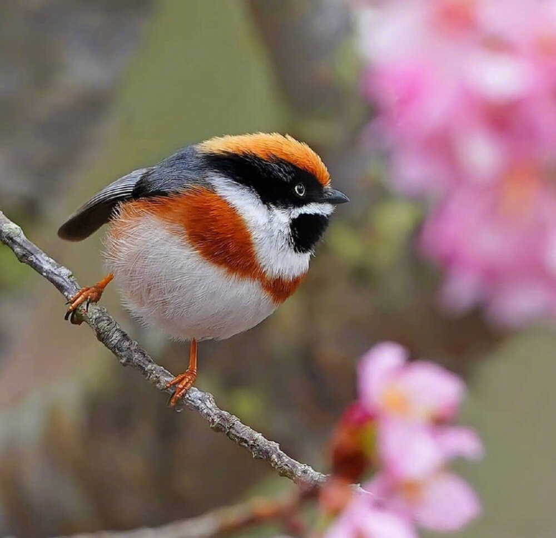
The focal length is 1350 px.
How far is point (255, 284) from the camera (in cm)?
36.7
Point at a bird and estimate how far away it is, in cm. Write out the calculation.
Location: (209, 237)
Endpoints: (66, 312), (329, 174)
Span in pixels = sqrt((329 - 66)**2 + (312 - 174)**2) = 297 px
True span ~ 8.2 cm
Depth = focal length * true span / span in pixels = 1350 * 8.2 / 297 = 37.3 cm
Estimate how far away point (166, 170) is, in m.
0.384
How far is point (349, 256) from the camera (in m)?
0.470
